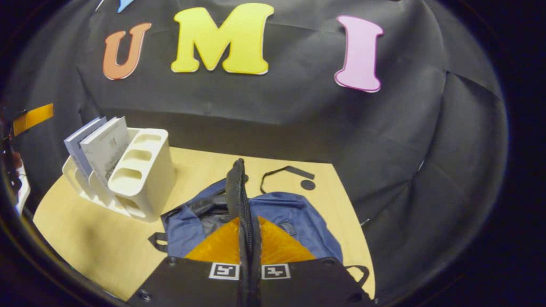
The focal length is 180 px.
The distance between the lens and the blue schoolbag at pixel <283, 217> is 41.7cm.
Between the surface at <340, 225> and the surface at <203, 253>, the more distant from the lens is the surface at <340, 225>.
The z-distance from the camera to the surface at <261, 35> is 45.0cm.
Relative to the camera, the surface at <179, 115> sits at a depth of 61.6cm.
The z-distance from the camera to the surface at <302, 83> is 53.8cm.
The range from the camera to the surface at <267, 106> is 59.1cm.
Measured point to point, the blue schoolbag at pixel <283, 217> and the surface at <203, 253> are 36.6cm apart.
